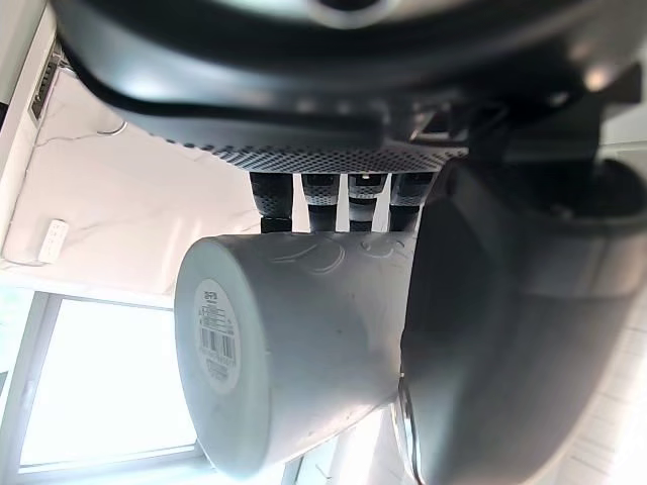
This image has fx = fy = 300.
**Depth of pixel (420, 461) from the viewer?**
Around 6.7 centimetres.

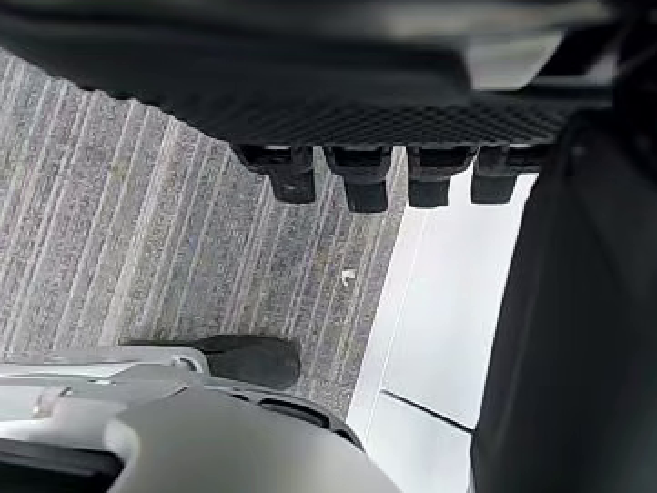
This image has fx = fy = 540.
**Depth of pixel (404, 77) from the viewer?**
Around 6.2 centimetres.

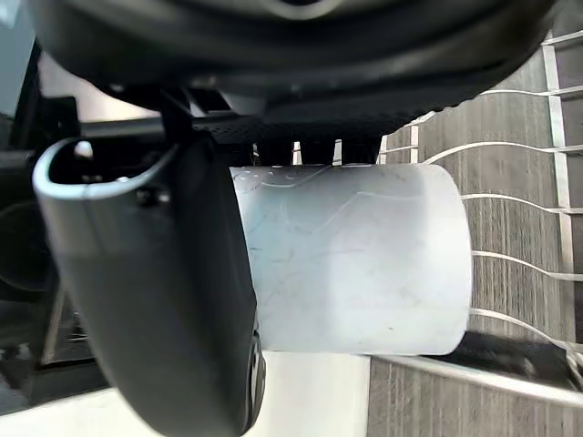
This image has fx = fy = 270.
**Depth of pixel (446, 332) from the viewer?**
Around 8.8 centimetres.

